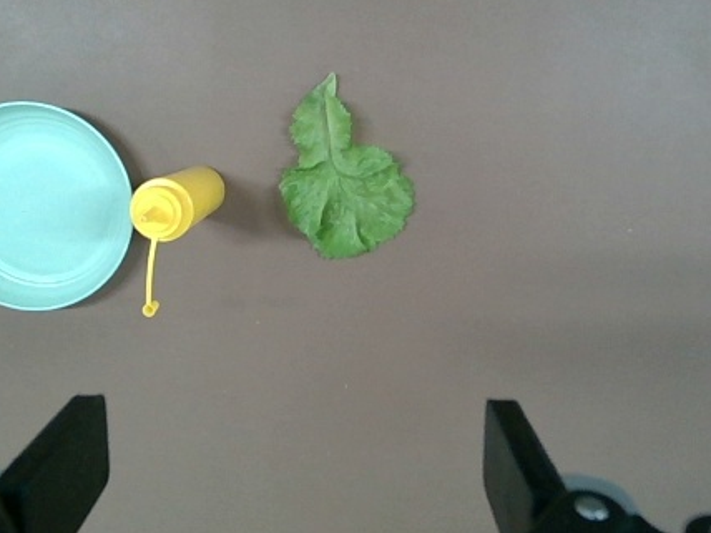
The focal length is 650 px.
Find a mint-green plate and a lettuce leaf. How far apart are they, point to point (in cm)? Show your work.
Mint-green plate: at (29, 186), depth ~ 61.4 cm
Lettuce leaf: at (346, 193), depth ~ 60.4 cm
Gap in the image plane ~ 30.4 cm
Depth gap = 61.4 - 60.4 = 1.0 cm
Straight-line distance = sqrt(gap in the image plane**2 + depth gap**2) = sqrt(30.4**2 + 1.0**2) = 30.4 cm
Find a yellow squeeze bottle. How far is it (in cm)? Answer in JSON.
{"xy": [168, 203], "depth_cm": 46.6}
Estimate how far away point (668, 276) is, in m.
0.617
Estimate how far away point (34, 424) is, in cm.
65.1
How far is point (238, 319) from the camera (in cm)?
63.3
